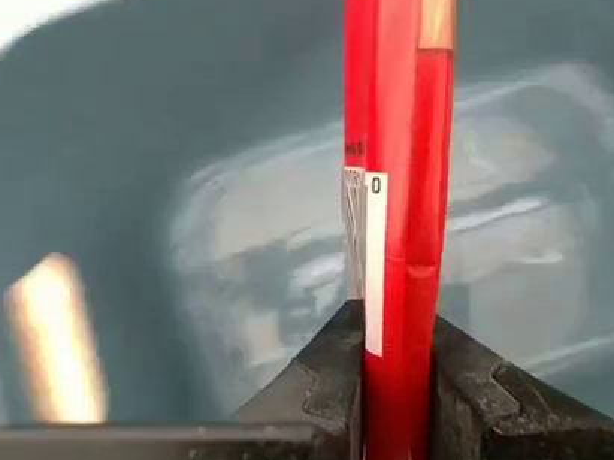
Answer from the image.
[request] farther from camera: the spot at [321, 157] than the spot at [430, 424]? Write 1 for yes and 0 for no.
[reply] 1
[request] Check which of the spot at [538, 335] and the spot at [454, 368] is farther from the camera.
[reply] the spot at [538, 335]
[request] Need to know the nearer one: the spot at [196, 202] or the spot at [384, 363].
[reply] the spot at [384, 363]
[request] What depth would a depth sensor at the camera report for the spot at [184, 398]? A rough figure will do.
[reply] 9 inches
